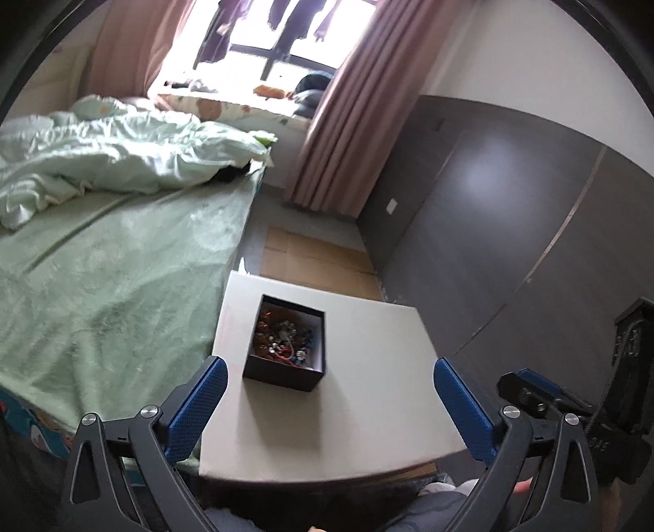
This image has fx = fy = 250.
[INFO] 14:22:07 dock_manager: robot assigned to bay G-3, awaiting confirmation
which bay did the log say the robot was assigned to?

Bay G-3

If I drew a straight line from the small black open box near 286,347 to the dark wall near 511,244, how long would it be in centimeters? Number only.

78

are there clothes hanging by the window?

Yes, several dark garments are hanging there.

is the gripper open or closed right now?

It's open

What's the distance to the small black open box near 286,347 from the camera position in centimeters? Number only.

35

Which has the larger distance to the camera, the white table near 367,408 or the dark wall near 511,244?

dark wall

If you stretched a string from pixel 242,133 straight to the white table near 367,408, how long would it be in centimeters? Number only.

100

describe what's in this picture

A gripper with blue-padded fingers faces a pale table holding an open box of small trinkets, in a bedroom with a green-covered bed and pink curtains by a bright window.

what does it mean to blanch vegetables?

Boil briefly, then cool in ice water

